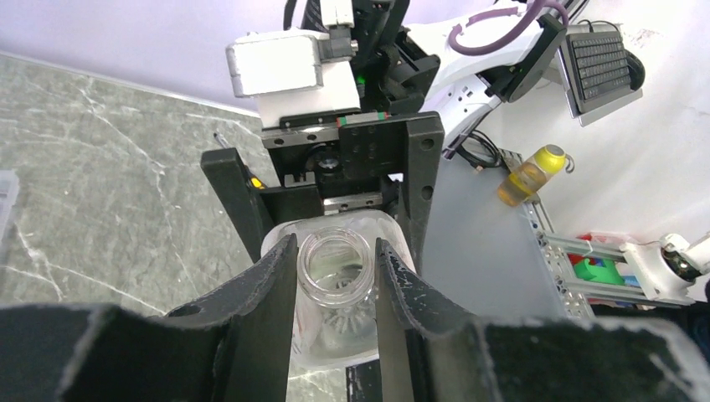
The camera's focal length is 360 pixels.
<question>So how far away from us is point (321, 383) in this picture? Tell me briefly.</question>
<answer>Depth: 512 mm.</answer>
<question>Point (491, 92) and point (677, 88): which of them is farther from the lens? Tell me briefly.</question>
<answer>Point (677, 88).</answer>
<question>Is point (634, 141) farther from the camera than point (195, 18)? Answer yes or no.</question>
<answer>yes</answer>
<question>What's the distance from my viewpoint to point (477, 113)? Tell me briefly.</question>
<answer>512 mm or so.</answer>
<question>From where this photo was taken, how far away is point (499, 134)? Tell me briefly.</question>
<answer>Point (499, 134) sits about 1187 mm away.</answer>
<question>what is distance between point (477, 113) and point (677, 88)
Tell me briefly.</question>
<answer>Roughly 1163 mm.</answer>
<question>What's the 3D distance point (499, 134) to point (321, 383)? Tell me briefly.</question>
<answer>Best guess: 982 mm.</answer>
